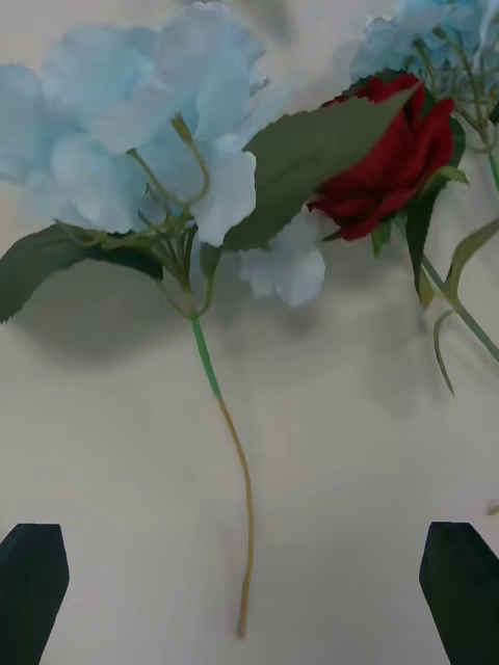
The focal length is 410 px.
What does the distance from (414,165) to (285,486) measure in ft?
0.638

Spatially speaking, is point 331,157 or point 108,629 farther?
point 108,629

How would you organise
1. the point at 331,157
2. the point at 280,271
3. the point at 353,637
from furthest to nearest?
the point at 353,637 > the point at 280,271 > the point at 331,157

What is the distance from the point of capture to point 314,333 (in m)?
0.260

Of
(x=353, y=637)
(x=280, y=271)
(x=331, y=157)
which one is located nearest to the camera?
(x=331, y=157)

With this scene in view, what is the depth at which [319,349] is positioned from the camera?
0.853 feet

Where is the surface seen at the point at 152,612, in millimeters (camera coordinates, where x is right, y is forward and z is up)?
(-54, 231, -161)

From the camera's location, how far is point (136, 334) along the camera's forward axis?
0.236 metres

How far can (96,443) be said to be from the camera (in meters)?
0.229

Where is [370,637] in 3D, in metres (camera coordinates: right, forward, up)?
(0.079, 0.259, -0.196)

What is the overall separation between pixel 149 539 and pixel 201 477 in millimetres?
45

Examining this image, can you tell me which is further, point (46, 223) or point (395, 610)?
point (395, 610)

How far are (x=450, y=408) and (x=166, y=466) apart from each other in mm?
193

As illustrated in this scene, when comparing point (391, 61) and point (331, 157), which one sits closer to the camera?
point (331, 157)

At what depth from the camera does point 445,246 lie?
28.3 cm

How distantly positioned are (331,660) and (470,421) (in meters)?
0.179

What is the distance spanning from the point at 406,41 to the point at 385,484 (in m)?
0.274

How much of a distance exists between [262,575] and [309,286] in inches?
6.94

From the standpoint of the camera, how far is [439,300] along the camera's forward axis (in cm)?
28.0

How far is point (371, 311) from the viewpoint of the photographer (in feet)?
0.882

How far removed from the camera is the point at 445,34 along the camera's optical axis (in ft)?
0.755

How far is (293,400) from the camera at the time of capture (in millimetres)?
255

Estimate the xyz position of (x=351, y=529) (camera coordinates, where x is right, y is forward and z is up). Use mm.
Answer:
(67, 259, -126)
